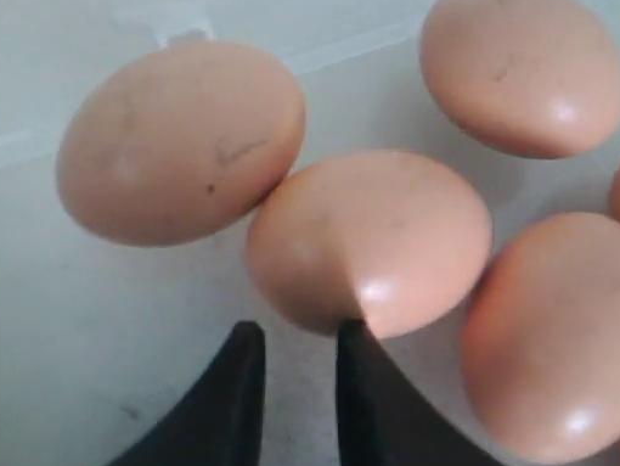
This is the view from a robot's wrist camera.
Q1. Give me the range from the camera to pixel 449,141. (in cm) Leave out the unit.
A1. 19.3

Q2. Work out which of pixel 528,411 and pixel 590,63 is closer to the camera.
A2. pixel 528,411

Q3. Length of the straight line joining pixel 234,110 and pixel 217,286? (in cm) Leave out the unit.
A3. 5.9

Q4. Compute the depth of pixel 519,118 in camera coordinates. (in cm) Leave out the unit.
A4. 13.7

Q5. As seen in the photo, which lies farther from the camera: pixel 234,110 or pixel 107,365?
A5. pixel 107,365

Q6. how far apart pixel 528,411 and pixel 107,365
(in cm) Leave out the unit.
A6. 9.8

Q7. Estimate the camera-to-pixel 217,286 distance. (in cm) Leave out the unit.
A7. 16.4

